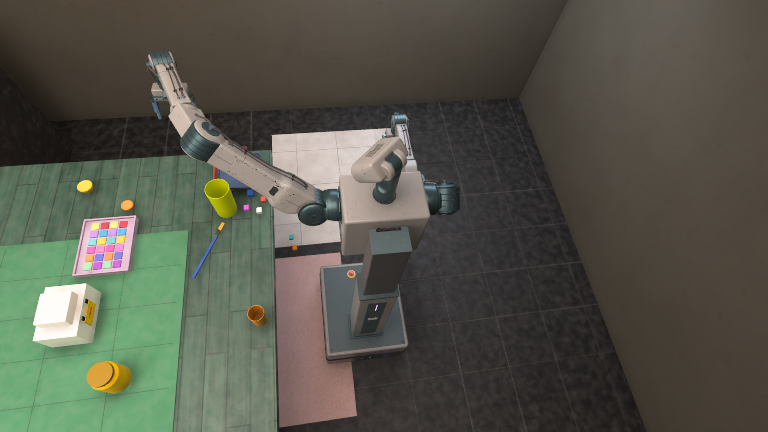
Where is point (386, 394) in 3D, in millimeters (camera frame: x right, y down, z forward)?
(14, 1012, 2397)

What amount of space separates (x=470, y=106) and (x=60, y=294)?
2.964 metres

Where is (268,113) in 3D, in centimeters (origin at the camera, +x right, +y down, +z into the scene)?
(-89.7, -79.6, 328.4)

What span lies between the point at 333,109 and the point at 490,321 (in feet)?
6.489

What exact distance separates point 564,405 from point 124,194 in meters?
2.621

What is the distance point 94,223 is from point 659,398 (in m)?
2.994

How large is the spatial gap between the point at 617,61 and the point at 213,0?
92.25 inches

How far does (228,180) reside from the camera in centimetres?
203.7

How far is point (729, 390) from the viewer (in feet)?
6.178

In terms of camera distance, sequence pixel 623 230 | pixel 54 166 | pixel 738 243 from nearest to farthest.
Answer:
pixel 738 243
pixel 54 166
pixel 623 230

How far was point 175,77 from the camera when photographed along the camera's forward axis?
1.317 meters

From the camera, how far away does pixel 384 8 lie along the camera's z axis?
8.722 ft

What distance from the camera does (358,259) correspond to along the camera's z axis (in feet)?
9.091

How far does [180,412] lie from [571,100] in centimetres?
283.8

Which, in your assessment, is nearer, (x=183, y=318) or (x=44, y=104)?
(x=183, y=318)

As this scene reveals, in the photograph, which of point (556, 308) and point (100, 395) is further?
point (556, 308)

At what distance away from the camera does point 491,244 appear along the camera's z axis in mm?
2904

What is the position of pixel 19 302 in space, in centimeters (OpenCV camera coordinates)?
(-150.8, 35.8, 175.0)

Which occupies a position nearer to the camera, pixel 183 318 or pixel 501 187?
pixel 183 318

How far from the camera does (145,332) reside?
173.6 centimetres

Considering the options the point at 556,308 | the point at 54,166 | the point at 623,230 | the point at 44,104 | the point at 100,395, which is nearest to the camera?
the point at 100,395

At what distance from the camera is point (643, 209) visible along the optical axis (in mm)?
2297

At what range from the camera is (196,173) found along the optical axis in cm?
212.3
